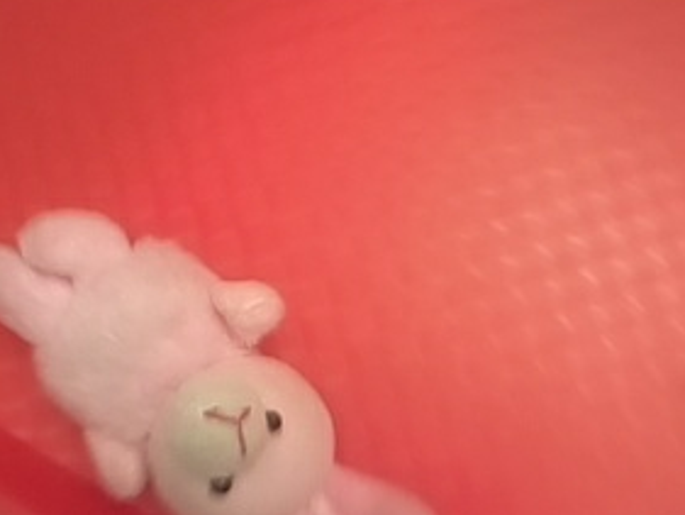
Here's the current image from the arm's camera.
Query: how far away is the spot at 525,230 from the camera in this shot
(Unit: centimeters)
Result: 18.7 cm
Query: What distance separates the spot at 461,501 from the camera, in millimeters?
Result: 175 mm
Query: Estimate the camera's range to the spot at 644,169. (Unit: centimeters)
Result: 18.8 cm
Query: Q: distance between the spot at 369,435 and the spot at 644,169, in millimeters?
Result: 90 mm
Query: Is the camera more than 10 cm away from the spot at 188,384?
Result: yes
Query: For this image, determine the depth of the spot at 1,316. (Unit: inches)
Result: 6.5 in
